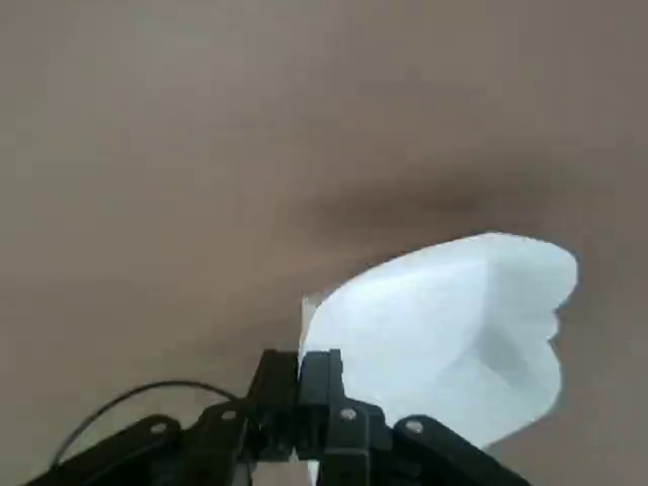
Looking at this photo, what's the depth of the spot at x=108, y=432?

From where the picture was taken, the spot at x=108, y=432 is about 29.4cm away.

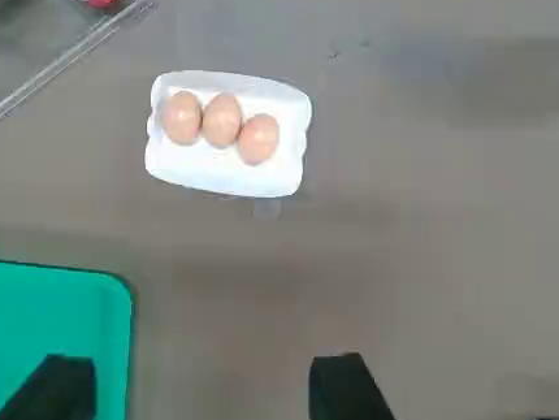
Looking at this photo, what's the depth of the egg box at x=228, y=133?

From where the picture was taken, the egg box at x=228, y=133 is about 53.5cm away.

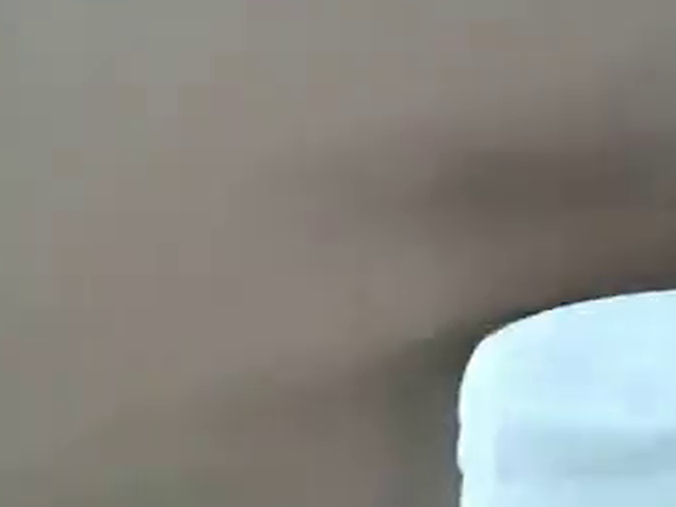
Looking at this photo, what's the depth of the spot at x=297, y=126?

From where the picture was taken, the spot at x=297, y=126 is about 26.0cm away.

